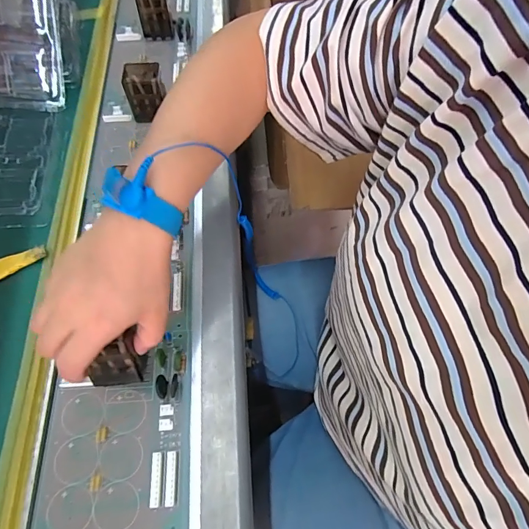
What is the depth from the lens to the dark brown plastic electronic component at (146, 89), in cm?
48.5
